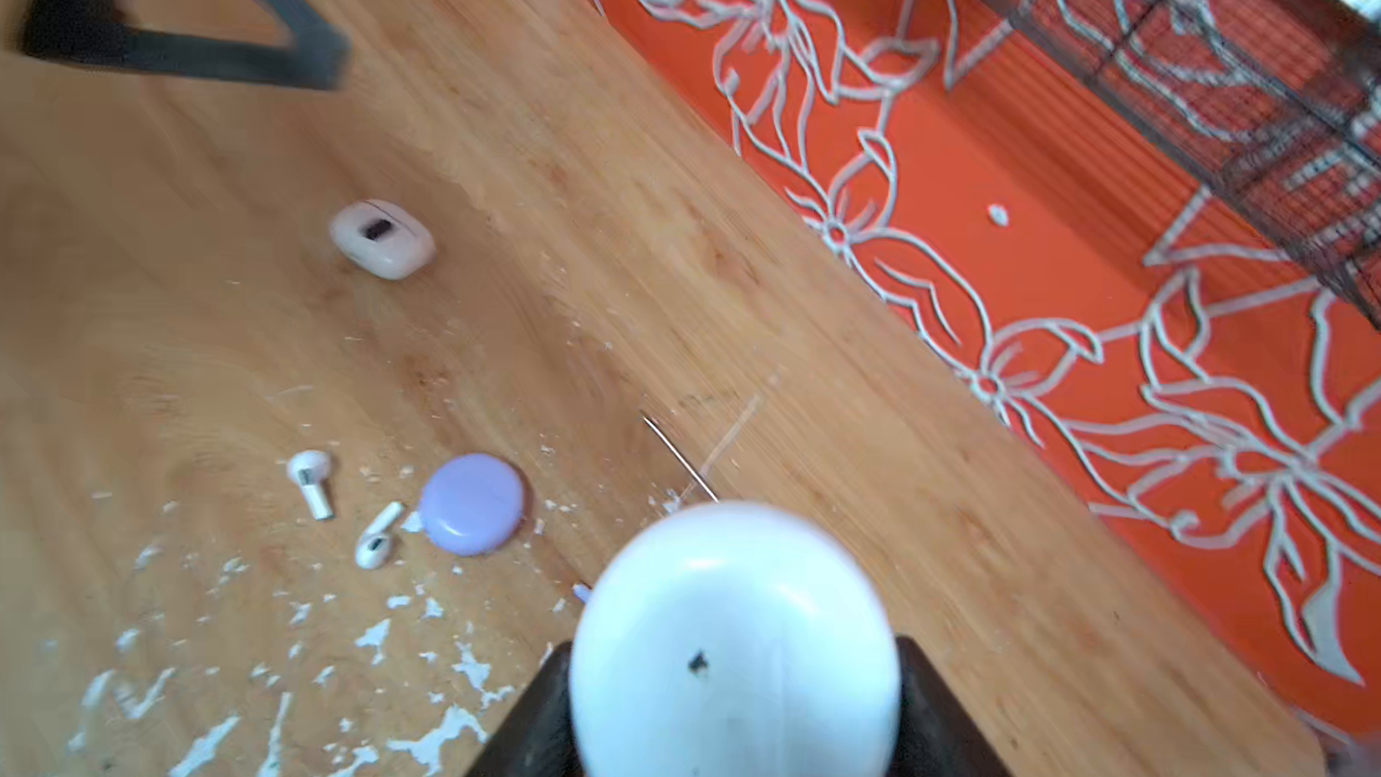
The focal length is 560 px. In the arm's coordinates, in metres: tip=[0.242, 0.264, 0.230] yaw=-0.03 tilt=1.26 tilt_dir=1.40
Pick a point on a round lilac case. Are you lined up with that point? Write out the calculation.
Round lilac case: at (472, 501)
Going straight down, the gripper lands at: (729, 668)
Offset right in the picture ≈ -0.056 m
Offset up in the picture ≈ 0.116 m
Picture right, in the arm's axes = (cos(yaw), sin(yaw)) = (cos(-0.03), sin(-0.03)) = (1.000, -0.030)
Picture up, in the arm's axes = (-sin(yaw), cos(yaw)) = (0.030, 1.000)
Move = offset right × picture right + offset up × picture up = -0.056 × (1.000, -0.030) + 0.116 × (0.030, 1.000) = (-0.053, 0.118) m
New position = tip + move = (0.242, 0.264) + (-0.053, 0.118) = (0.189, 0.382) m
Length of the move = √((-0.053)² + 0.118²) = 0.129 m
Lined up (within 0.02 m)? 0.129 ≥ 0.02, so no
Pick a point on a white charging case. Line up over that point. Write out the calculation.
White charging case: at (378, 232)
Going straight down, the gripper lands at: (729, 668)
Offset right in the picture ≈ -0.156 m
Offset up in the picture ≈ 0.260 m
Picture right, in the arm's axes = (cos(yaw), sin(yaw)) = (cos(-0.03), sin(-0.03)) = (1.000, -0.030)
Picture up, in the arm's axes = (-sin(yaw), cos(yaw)) = (0.030, 1.000)
Move = offset right × picture right + offset up × picture up = -0.156 × (1.000, -0.030) + 0.260 × (0.030, 1.000) = (-0.148, 0.265) m
New position = tip + move = (0.242, 0.264) + (-0.148, 0.265) = (0.094, 0.529) m
Length of the move = √((-0.148)² + 0.265²) = 0.304 m
Lined up to begin with (within 0.02 m)? 0.304 ≥ 0.02, so no
